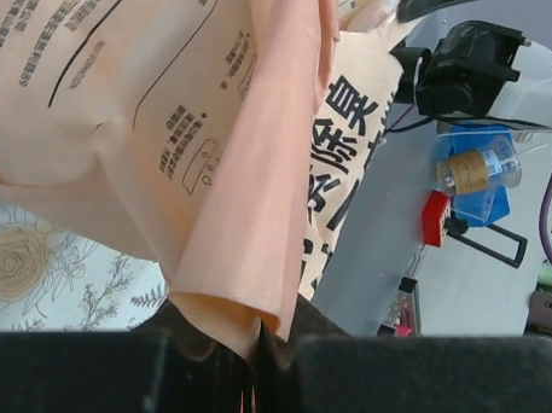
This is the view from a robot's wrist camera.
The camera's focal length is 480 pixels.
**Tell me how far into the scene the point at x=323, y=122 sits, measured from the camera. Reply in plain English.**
The point at x=323, y=122 sits about 6.9 inches away.

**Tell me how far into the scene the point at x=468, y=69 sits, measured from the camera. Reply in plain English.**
The point at x=468, y=69 sits about 17.9 inches away.

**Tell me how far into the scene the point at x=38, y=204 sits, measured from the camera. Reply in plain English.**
The point at x=38, y=204 sits about 6.5 inches away.

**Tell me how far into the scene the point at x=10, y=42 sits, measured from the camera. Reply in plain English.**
The point at x=10, y=42 sits about 5.7 inches away.

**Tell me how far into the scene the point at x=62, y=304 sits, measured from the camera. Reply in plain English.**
The point at x=62, y=304 sits about 10.5 inches away.

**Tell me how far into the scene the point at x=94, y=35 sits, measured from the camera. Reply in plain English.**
The point at x=94, y=35 sits about 5.7 inches away.

